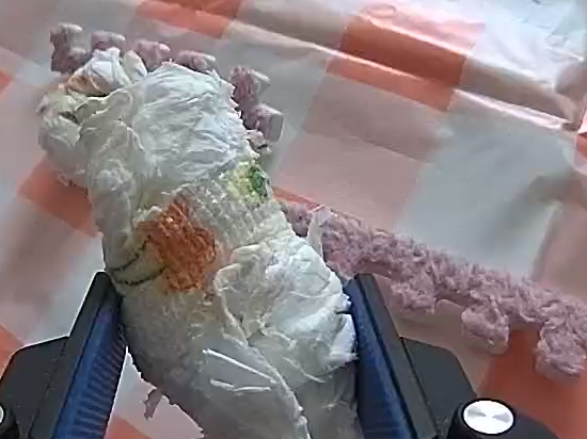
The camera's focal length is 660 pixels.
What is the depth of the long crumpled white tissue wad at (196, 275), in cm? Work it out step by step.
True size ≈ 3.2 cm
Endpoints: (123, 307), (295, 233)
Apparent size = √((295 - 123)² + (307 - 233)²) = 187 px
Depth = focal length · true size / apparent size = 660 · 3.2 / 187 = 11.3 cm
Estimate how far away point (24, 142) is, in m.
0.326
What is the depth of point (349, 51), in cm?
28.8
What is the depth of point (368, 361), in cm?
9.3
